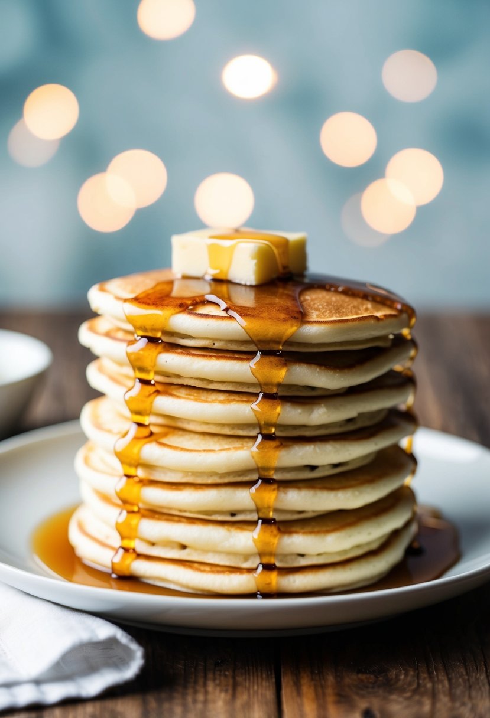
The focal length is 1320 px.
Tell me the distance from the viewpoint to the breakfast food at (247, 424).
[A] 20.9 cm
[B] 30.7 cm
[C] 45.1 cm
C
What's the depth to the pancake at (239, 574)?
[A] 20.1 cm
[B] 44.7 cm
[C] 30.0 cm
B
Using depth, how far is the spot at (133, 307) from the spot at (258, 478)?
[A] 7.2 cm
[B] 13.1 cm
A
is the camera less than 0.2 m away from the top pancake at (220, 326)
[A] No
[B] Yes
A
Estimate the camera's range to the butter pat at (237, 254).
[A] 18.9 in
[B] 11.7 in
A
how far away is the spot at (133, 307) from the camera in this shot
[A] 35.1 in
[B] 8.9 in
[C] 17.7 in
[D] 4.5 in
C
